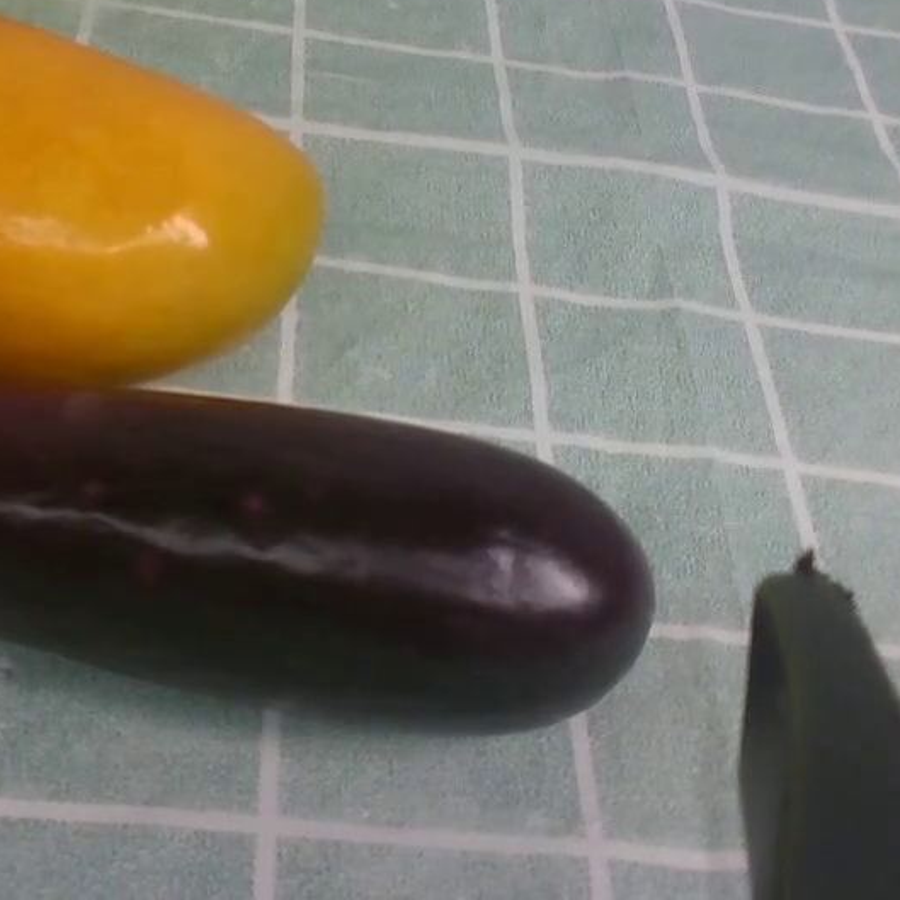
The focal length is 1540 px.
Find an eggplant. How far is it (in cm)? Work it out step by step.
Location: (301, 557)
Edges: (79, 661), (127, 388)
Apparent span = √((127 - 79)² + (661 - 388)²) = 277 px
Actual span ≈ 3.7 cm
Depth = focal length · actual span / apparent span = 1540 · 3.7 / 277 = 20.6 cm
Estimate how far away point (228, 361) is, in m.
0.278
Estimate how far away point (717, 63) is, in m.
0.379
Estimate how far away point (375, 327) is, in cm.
29.1
